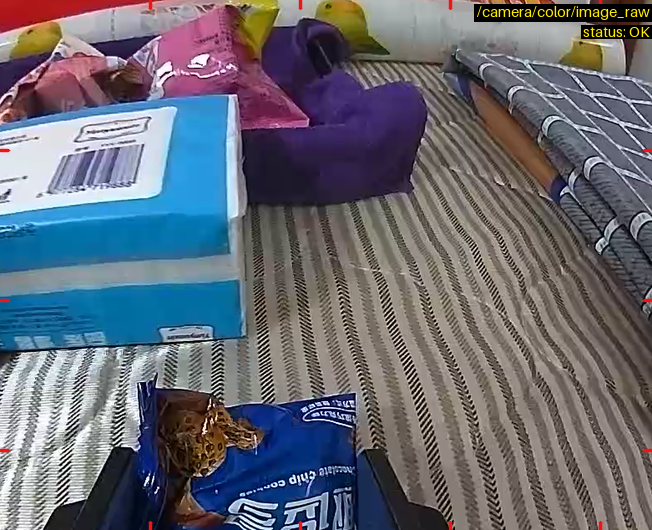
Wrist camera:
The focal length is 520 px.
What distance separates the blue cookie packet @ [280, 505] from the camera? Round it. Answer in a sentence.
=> The range from the camera to the blue cookie packet @ [280, 505] is 4 in.
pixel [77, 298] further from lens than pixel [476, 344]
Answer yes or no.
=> No.
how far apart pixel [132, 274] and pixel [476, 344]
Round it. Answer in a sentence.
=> Measured in 3D, the distance from pixel [132, 274] to pixel [476, 344] is 5 in.
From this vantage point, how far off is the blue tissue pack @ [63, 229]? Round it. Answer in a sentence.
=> Seen from the camera, the blue tissue pack @ [63, 229] lies at a depth of 5 in.
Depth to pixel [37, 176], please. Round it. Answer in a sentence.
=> The distance between the lens and pixel [37, 176] is 6 in.
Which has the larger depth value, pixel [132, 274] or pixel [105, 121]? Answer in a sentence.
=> Between pixel [132, 274] and pixel [105, 121], the greater distance from the camera belongs to pixel [105, 121].
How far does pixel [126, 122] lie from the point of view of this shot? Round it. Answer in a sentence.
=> Relative to the camera, pixel [126, 122] sits at a depth of 7 in.
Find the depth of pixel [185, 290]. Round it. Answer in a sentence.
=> The photo places pixel [185, 290] at a depth of 6 in.
